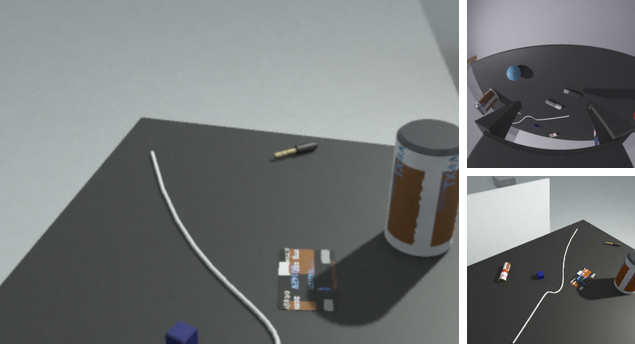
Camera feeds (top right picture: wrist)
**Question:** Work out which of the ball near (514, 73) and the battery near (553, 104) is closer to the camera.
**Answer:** The ball is closer to the camera.

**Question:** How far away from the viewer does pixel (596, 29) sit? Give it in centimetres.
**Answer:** 55.5 cm from the camera.

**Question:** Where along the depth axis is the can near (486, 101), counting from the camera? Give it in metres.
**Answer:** I'd say 0.244 m.

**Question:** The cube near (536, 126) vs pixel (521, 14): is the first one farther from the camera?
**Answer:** no

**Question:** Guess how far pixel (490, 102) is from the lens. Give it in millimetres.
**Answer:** 260 mm, roughly.

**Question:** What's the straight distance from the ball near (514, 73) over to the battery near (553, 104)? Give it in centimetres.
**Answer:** Close to 14.2 cm.

